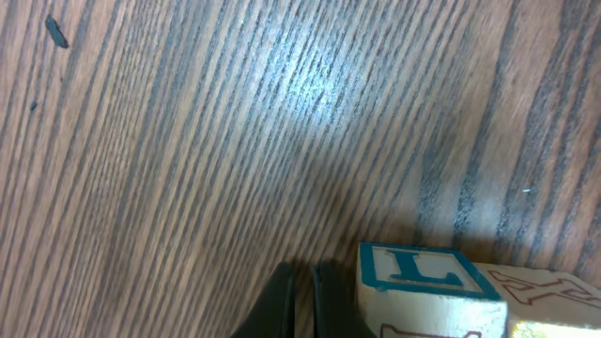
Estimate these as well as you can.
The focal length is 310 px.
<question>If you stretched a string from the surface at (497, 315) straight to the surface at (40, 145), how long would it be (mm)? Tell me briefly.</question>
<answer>The straight-line distance between the surface at (497, 315) and the surface at (40, 145) is 154mm.</answer>
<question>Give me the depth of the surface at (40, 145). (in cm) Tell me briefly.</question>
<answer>The depth of the surface at (40, 145) is 11.3cm.</answer>
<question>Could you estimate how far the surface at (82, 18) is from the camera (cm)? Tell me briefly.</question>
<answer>The camera is separated from the surface at (82, 18) by 10.5cm.</answer>
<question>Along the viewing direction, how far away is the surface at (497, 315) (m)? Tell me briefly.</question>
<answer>Seen from the camera, the surface at (497, 315) lies at a depth of 0.066m.</answer>
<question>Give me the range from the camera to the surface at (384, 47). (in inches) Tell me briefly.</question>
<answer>The surface at (384, 47) is at a depth of 3.5in.</answer>
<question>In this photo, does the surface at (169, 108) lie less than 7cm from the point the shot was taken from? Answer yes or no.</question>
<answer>No.</answer>
